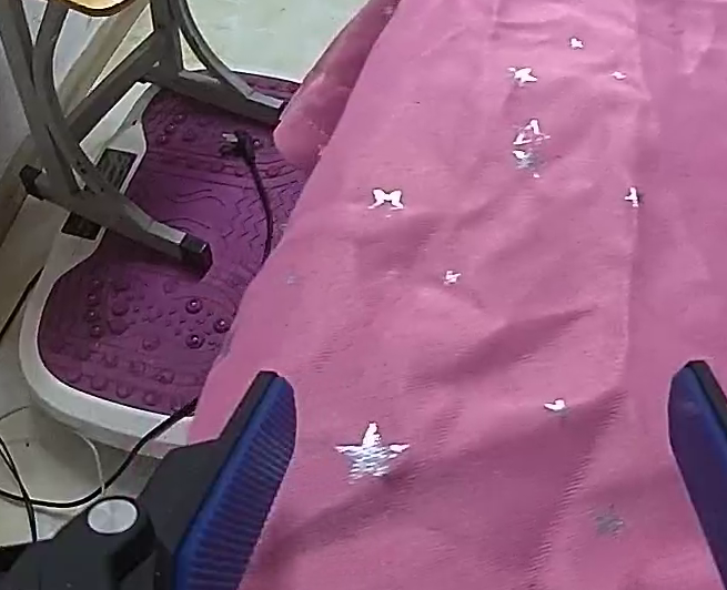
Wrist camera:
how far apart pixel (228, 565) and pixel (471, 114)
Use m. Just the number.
0.158
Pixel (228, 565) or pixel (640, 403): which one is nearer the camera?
pixel (228, 565)
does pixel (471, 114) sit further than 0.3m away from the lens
no
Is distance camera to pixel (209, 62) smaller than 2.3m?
yes
